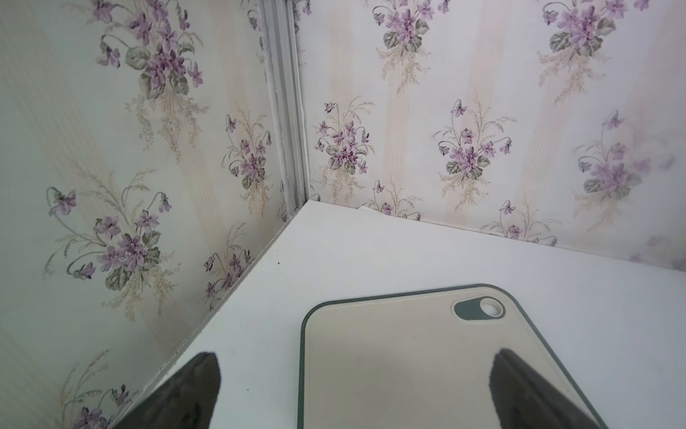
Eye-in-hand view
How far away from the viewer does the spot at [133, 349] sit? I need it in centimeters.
34.3
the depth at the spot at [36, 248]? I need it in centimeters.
24.9
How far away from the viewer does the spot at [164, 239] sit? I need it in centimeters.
35.9
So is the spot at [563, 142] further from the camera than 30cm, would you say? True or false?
true
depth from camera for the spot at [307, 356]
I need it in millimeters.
329
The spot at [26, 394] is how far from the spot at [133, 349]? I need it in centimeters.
8.9
